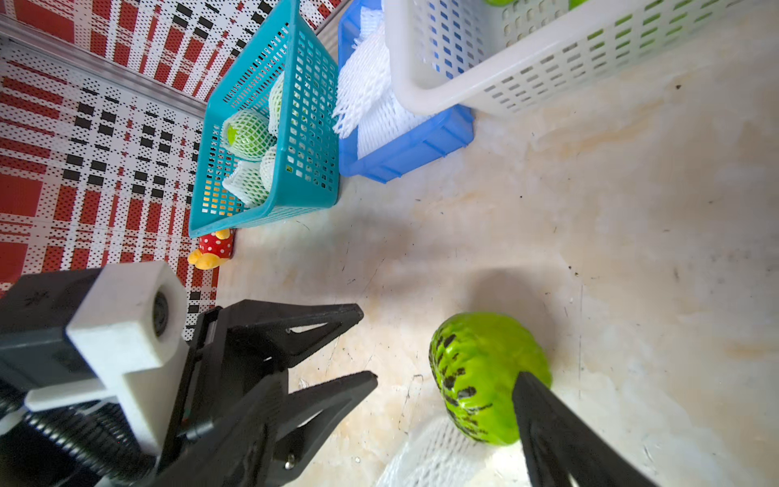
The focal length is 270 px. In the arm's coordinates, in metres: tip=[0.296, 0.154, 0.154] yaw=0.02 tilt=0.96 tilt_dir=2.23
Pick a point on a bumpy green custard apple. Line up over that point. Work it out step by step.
Bumpy green custard apple: at (483, 347)
Spot straight below the gripper: (487, 365)
Error right in the picture ≈ -0.004 m
Error up in the picture ≈ 0.008 m
Picture right, in the arm's axes = (cos(yaw), sin(yaw)) = (cos(0.02), sin(0.02)) = (1.000, 0.020)
Picture up, in the arm's axes = (-sin(yaw), cos(yaw)) = (-0.020, 1.000)
Move = error right × picture right + error up × picture up = -0.004 × (1.000, 0.020) + 0.008 × (-0.020, 1.000) = (-0.004, 0.008) m
Target = tip + move = (0.296, 0.154) + (-0.004, 0.008) = (0.292, 0.162) m
Distance to move = √((-0.004)² + 0.008²) = 0.009 m
Lined up before the move (within 0.02 m)? 0.009 < 0.02, so yes
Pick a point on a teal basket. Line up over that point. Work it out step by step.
Teal basket: at (309, 120)
Spot straight below the gripper: (487, 365)
Error right in the picture ≈ -0.200 m
Error up in the picture ≈ 0.240 m
Picture right, in the arm's axes = (cos(yaw), sin(yaw)) = (cos(0.02), sin(0.02)) = (1.000, 0.020)
Picture up, in the arm's axes = (-sin(yaw), cos(yaw)) = (-0.020, 1.000)
Move = error right × picture right + error up × picture up = -0.200 × (1.000, 0.020) + 0.240 × (-0.020, 1.000) = (-0.205, 0.236) m
Target = tip + move = (0.296, 0.154) + (-0.205, 0.236) = (0.091, 0.390) m
Distance to move = √((-0.205)² + 0.236²) = 0.313 m
Lined up before the move (within 0.02 m)? 0.313 ≥ 0.02, so no
